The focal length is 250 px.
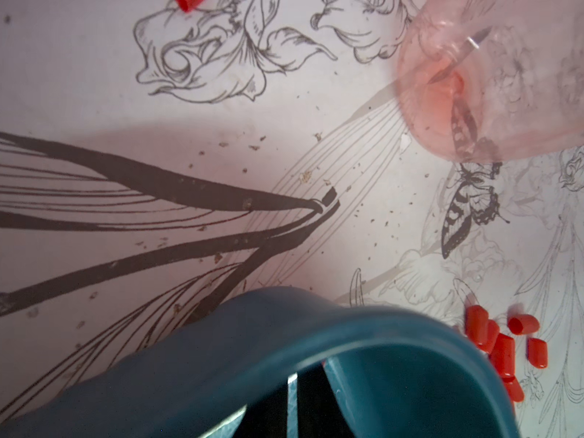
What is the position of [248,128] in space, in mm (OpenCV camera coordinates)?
(-18, -35, 100)

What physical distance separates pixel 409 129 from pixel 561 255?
0.172 metres

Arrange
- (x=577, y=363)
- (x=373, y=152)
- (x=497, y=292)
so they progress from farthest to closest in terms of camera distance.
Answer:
(x=577, y=363)
(x=497, y=292)
(x=373, y=152)

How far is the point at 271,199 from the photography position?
10.5 cm

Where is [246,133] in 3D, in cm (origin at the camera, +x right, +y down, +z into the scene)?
(-1.9, -3.3, 10.0)

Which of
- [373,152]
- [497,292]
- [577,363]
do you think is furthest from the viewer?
[577,363]

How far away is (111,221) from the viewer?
0.277 ft

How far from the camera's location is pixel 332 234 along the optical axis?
0.380 feet

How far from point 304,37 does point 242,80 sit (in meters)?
0.036

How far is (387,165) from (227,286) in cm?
9.5

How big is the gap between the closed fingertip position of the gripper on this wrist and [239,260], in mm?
40

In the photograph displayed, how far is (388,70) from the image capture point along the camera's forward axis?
126mm

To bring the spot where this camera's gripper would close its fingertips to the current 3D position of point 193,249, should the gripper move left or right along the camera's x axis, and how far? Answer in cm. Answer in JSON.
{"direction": "left", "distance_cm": 3.8}

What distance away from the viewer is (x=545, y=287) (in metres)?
0.182

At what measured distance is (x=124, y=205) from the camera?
0.281 ft

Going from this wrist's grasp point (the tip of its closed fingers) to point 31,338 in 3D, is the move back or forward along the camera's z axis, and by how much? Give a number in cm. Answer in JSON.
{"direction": "back", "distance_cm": 1.8}

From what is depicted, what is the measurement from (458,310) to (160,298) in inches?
6.35

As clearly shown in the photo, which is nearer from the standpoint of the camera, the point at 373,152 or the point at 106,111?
the point at 106,111

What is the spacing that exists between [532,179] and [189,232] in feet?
0.747

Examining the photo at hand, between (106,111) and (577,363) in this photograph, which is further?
(577,363)

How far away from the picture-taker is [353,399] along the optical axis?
11.8 centimetres

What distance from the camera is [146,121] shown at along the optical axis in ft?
0.286

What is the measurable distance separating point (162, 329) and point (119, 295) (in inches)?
0.73

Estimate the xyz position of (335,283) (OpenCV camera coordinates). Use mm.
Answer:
(20, 28, 117)

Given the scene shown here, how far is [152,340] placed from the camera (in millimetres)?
90

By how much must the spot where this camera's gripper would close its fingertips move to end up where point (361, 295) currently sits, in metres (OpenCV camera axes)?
(0.034, -0.014, 0.026)
